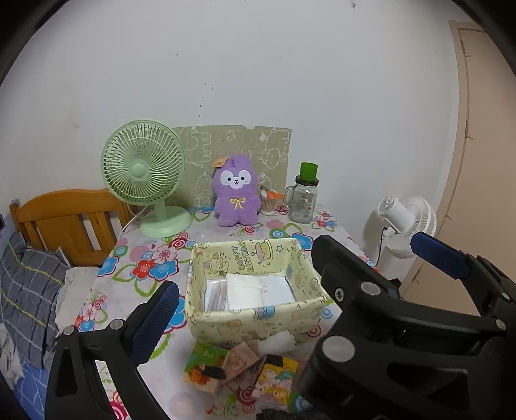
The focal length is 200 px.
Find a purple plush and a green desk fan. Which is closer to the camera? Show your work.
Purple plush: pixel (233, 184), depth ~ 56.6 cm
Green desk fan: pixel (142, 163), depth ~ 36.5 cm
Depths: 36.5 < 56.6
Closer to the camera: green desk fan
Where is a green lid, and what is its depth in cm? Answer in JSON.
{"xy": [309, 169], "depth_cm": 54.9}
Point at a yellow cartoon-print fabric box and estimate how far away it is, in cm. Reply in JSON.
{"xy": [212, 260], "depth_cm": 35.9}
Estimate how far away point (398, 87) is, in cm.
53.7
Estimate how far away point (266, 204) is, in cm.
63.9
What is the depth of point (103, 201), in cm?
55.7
